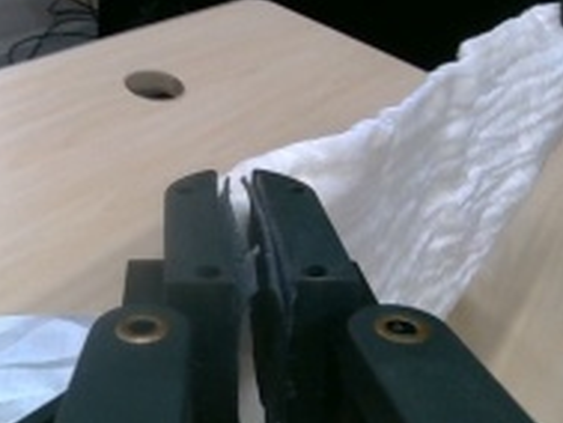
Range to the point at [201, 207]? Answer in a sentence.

The point at [201, 207] has a depth from the camera of 3.6 inches.

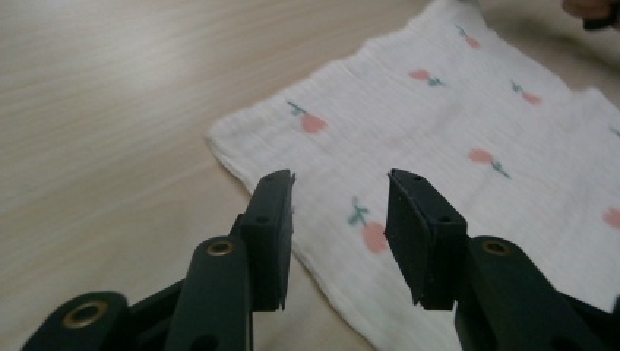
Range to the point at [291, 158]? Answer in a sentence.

The point at [291, 158] has a depth from the camera of 6.9 inches.

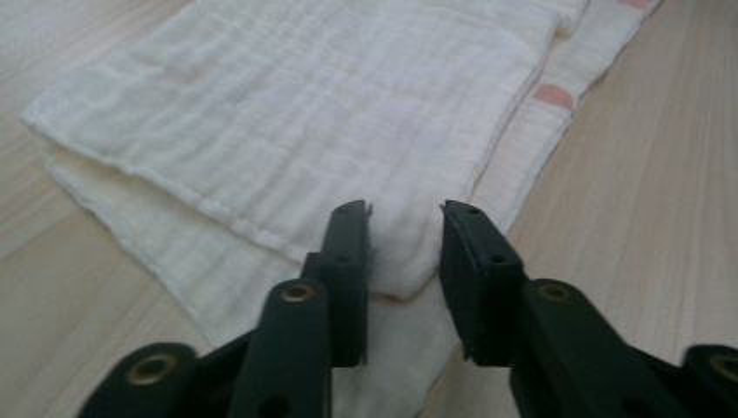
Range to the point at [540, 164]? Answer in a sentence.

The point at [540, 164] has a depth from the camera of 5.6 inches.

